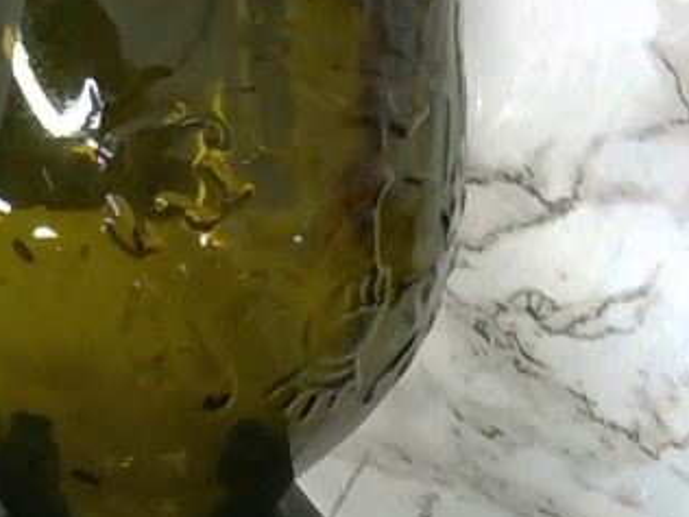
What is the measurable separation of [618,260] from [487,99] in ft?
0.143

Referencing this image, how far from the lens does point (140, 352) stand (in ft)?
0.318

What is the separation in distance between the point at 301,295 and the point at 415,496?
0.415ft

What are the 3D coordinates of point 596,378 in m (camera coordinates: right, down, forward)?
(0.053, 0.026, 0.211)

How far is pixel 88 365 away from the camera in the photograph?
3.80 inches

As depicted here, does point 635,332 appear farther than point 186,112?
Yes

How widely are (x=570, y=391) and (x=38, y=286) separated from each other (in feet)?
0.473

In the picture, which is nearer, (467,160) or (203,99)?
(203,99)

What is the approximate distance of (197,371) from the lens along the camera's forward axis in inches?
3.91

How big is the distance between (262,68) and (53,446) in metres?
0.046

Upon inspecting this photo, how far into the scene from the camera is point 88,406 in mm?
98

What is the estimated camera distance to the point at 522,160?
21.2 centimetres

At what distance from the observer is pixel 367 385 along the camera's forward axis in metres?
0.113

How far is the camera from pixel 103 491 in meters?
0.102

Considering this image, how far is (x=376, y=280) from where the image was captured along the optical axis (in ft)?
0.354

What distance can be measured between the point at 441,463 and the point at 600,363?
0.040 metres

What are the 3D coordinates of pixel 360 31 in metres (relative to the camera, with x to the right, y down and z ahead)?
(0.001, -0.024, 0.104)

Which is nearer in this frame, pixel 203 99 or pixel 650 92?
pixel 203 99

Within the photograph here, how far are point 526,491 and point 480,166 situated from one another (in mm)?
72

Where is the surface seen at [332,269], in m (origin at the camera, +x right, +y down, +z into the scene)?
(-0.002, 0.001, 0.104)

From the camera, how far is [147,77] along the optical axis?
0.094 m
